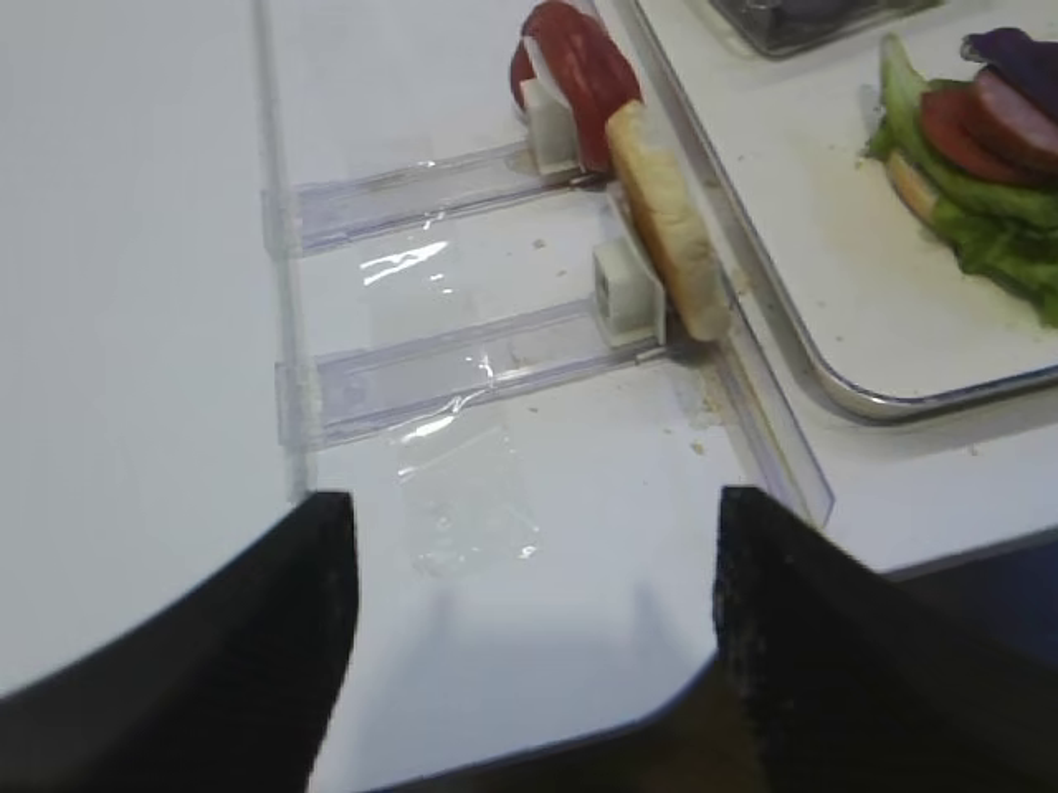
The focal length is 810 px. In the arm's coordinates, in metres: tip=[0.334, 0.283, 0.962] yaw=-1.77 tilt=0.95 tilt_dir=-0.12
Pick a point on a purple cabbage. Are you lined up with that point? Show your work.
Purple cabbage: pixel (1027, 61)
Spot straight below the gripper: (584, 722)
Gap right in the picture ≈ 0.180 m
Gap up in the picture ≈ 0.219 m
Picture right, in the arm's axes = (cos(yaw), sin(yaw)) = (cos(-1.77), sin(-1.77)) = (-0.198, -0.980)
Picture up, in the arm's axes = (-sin(yaw), cos(yaw)) = (0.980, -0.198)
Move = gap right × picture right + gap up × picture up = 0.180 × (-0.198, -0.980) + 0.219 × (0.980, -0.198) = (0.179, -0.220) m
Target = tip + move = (0.334, 0.283) + (0.179, -0.220) = (0.513, 0.063) m
Distance to move = √(0.179² + (-0.220)²) = 0.284 m
Lined up (within 0.02 m)? 0.284 ≥ 0.02, so no
